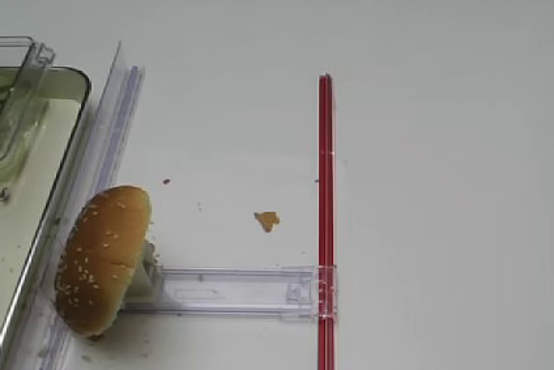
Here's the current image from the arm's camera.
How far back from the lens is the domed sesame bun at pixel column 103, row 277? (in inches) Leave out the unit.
12.9
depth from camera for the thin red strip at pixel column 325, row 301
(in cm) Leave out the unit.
40.7
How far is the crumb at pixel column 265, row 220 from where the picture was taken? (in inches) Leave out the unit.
17.7
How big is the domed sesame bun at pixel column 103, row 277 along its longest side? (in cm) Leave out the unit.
8.4
